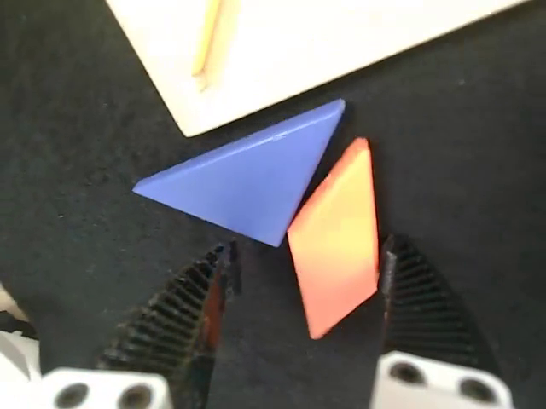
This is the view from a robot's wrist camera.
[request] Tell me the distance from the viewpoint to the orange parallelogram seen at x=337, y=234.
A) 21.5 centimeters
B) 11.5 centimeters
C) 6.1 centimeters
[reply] B) 11.5 centimeters
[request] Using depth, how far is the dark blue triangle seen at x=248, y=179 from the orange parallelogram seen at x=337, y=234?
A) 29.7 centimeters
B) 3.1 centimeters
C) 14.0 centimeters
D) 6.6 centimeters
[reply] B) 3.1 centimeters
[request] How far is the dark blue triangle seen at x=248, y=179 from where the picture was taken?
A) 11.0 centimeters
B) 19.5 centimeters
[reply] A) 11.0 centimeters
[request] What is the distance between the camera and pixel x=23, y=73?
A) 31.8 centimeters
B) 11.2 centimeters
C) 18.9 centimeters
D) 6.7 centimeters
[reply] B) 11.2 centimeters
